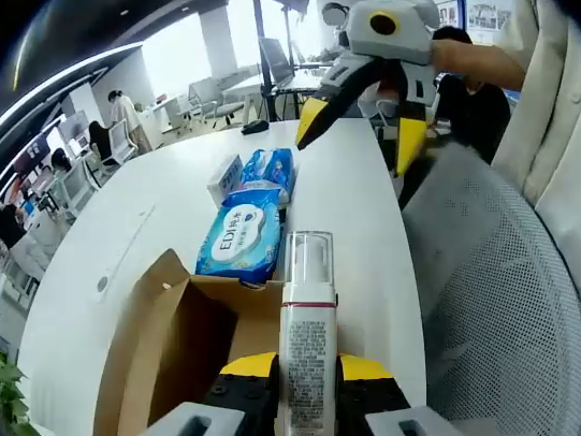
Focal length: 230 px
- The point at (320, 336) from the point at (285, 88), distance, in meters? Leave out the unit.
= 0.911
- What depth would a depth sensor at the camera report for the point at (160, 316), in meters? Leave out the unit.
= 0.223
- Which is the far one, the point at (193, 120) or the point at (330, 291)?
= point at (193, 120)
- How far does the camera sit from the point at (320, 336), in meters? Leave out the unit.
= 0.092
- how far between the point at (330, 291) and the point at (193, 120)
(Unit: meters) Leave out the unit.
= 4.578
